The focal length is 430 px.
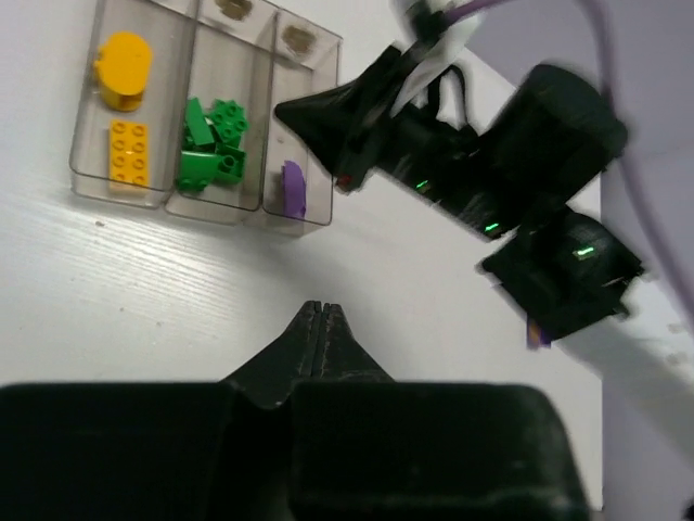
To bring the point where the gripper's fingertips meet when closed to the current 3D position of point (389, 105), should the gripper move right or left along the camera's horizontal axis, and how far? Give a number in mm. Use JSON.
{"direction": "right", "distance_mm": 38}

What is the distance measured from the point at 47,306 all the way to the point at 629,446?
919 mm

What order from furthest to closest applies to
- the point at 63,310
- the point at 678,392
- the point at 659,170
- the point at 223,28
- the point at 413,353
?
1. the point at 659,170
2. the point at 413,353
3. the point at 223,28
4. the point at 63,310
5. the point at 678,392

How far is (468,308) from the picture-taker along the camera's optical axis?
2.029ft

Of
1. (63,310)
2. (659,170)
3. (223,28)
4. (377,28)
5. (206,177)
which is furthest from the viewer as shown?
(659,170)

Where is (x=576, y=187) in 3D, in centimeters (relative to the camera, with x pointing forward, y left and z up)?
(24.8, -14.0, 4.5)

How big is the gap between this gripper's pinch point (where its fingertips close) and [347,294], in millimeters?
363

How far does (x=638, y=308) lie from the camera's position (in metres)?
0.267

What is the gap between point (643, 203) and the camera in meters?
0.874

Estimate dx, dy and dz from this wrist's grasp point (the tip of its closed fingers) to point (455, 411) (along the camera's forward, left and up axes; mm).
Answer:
(-117, -14, 5)

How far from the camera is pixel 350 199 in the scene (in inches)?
21.16

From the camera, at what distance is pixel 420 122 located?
29.1cm

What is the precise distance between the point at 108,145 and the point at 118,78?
0.061 meters

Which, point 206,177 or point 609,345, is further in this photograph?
point 206,177

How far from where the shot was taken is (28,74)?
372 millimetres

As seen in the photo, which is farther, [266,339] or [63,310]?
[266,339]

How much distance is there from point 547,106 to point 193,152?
300 mm

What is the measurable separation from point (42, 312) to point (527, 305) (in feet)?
1.243

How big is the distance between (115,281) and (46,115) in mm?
159

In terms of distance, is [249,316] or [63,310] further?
[249,316]

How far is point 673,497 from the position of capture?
693 mm

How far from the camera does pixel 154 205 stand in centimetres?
41.1

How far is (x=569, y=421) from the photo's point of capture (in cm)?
70.5

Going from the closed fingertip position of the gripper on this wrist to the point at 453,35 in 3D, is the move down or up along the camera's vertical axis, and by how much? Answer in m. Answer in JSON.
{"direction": "up", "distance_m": 0.145}

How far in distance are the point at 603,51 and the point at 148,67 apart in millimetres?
682

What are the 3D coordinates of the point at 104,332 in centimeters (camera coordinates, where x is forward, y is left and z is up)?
(37.2, 20.6, -6.0)

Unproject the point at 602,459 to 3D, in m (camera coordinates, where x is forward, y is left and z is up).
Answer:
(0.787, -0.493, -0.364)
